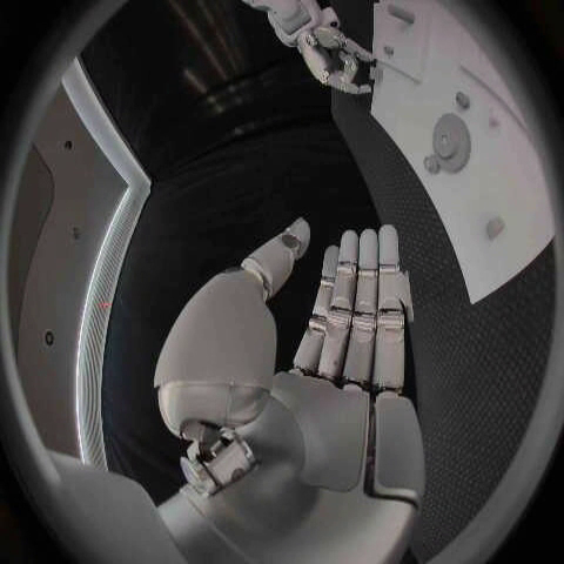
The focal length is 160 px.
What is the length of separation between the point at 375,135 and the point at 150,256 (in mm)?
1308

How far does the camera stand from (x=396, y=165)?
0.801 ft

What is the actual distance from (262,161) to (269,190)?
0.28 metres

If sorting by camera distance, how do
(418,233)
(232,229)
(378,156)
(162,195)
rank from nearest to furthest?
1. (418,233)
2. (378,156)
3. (232,229)
4. (162,195)

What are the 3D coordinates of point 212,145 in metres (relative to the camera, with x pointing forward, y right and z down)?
(1.206, -0.683, -1.033)

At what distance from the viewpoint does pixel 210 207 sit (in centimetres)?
90.8

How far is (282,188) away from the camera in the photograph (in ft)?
2.68

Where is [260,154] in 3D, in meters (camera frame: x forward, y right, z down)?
(1.002, -0.176, -0.732)

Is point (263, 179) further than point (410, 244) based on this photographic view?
Yes

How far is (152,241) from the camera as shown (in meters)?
0.94

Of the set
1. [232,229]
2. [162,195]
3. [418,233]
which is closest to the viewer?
[418,233]

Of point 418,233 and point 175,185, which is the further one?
point 175,185

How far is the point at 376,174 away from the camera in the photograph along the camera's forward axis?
13.27 inches

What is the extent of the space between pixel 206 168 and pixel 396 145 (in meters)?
1.37

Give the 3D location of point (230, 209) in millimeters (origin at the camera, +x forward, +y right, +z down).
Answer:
(851, -308, -332)

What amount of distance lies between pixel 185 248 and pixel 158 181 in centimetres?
120.5

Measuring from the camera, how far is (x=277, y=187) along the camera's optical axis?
0.83 meters

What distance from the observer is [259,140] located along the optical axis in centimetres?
109.0

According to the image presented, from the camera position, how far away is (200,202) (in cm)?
96.0

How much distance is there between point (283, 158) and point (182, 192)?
0.84 metres

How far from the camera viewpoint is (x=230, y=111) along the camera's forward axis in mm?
991

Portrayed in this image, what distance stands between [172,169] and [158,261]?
1.00 m

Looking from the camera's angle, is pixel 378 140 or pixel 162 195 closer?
pixel 378 140
